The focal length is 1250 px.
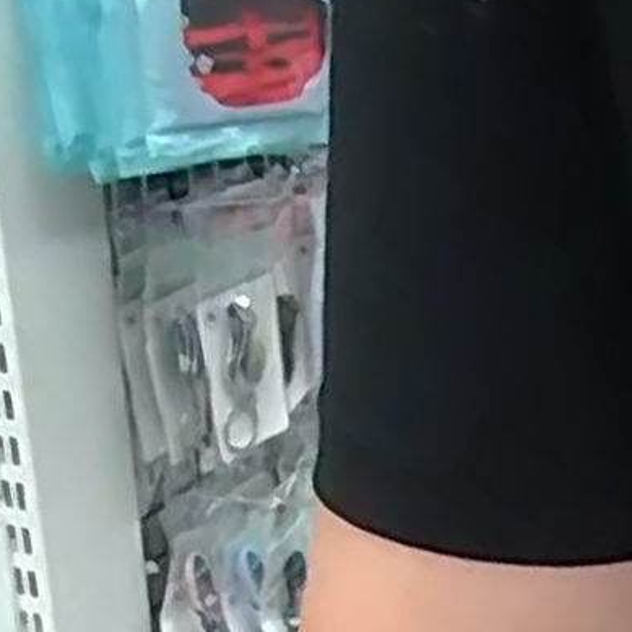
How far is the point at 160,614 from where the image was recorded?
2.418 feet

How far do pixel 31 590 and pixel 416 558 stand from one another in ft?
1.493

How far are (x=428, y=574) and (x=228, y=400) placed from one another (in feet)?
1.409

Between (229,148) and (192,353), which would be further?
(192,353)

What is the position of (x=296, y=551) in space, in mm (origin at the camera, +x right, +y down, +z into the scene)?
(-11, 135, 719)

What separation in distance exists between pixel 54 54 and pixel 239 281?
15.6 cm

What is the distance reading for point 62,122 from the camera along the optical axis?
60.7cm

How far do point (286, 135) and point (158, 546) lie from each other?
257mm

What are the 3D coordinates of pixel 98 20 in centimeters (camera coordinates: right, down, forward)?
(-10.1, -13.7, 58.9)

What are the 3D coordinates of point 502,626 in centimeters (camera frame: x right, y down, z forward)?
(3.8, 6.3, 25.3)

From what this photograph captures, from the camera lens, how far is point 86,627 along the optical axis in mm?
696

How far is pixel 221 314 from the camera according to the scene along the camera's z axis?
67.5cm

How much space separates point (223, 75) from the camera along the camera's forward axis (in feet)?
2.030

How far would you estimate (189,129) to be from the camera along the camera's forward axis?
0.608m

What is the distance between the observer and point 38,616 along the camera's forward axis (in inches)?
26.45

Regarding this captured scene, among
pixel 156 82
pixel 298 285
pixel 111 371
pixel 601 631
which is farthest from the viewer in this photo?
pixel 298 285

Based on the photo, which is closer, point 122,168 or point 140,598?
point 122,168

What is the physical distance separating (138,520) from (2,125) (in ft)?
0.805

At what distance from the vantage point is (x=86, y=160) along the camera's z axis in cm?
61.6

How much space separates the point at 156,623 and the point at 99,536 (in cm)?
8.1

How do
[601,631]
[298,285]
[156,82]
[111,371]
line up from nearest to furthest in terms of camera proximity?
[601,631] → [156,82] → [111,371] → [298,285]

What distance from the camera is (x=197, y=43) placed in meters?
0.603

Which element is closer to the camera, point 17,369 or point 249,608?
point 17,369
